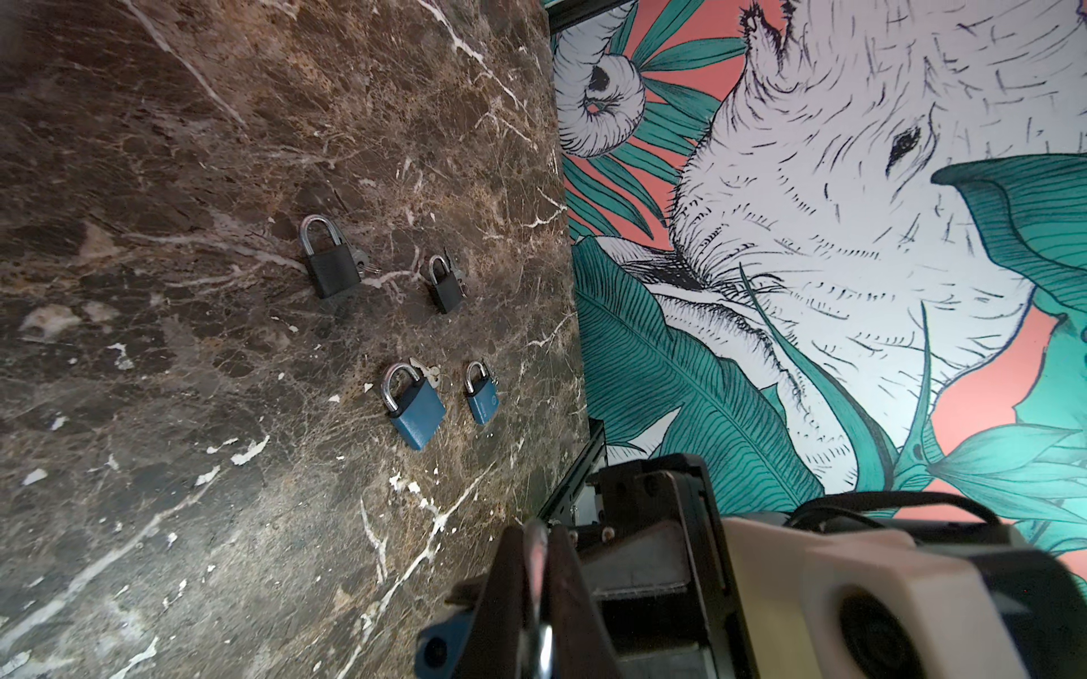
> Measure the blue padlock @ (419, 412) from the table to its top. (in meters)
0.017 meters
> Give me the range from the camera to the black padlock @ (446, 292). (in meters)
0.368 meters
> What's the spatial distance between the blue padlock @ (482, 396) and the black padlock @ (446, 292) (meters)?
0.113 meters
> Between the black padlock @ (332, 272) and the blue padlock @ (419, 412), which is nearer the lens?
the black padlock
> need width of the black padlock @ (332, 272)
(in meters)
0.030 meters
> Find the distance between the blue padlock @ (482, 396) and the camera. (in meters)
0.410 meters
